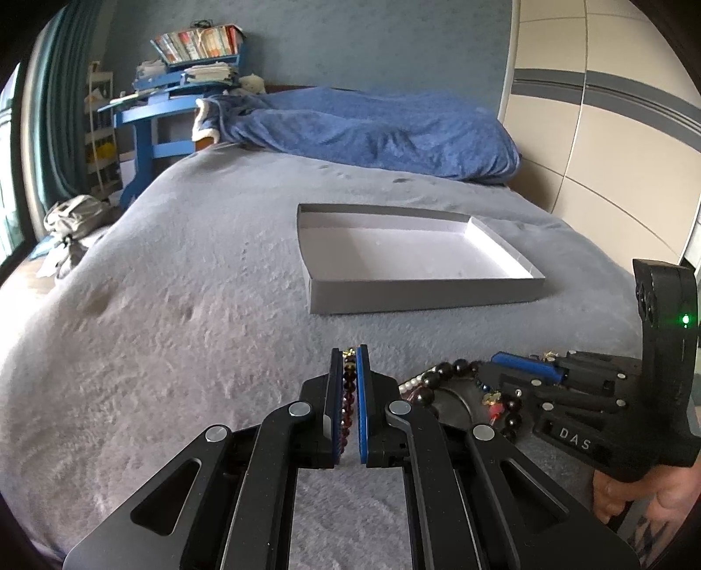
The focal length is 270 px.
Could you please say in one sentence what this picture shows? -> The picture shows two grippers handling beaded jewellery on a grey-covered bed in a bedroom.
Work out how far the empty grey shallow box at 420,293 is from the camera's viewpoint. Round it. -> approximately 24 cm
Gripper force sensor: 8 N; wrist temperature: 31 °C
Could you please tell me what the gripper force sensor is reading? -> The gripper force sensor is reading 8 N.
Next: the blue blanket at 373,127 or the point at 447,370, which is closer to the camera? -> the point at 447,370
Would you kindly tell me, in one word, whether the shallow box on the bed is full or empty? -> Empty
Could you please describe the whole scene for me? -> A pair of dark gripper jaws reaches over a bed with a grey cover, holding a strand of small dark red beads, while a second, hand-held gripper is at the right near some dark beaded jewellery. A shallow grey box with a white interior sits on the bed, and a blue blanket is bunched up behind it. In the background there are a blue desk with books, a teal curtain and pale panels with dark stripes.
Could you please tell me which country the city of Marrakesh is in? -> Morocco
Say how far the empty grey shallow box at 420,293 is from the blue blanket at 373,127. Round it. -> approximately 95 cm
Point 181,393 — depth? Round it. -> approximately 15 cm
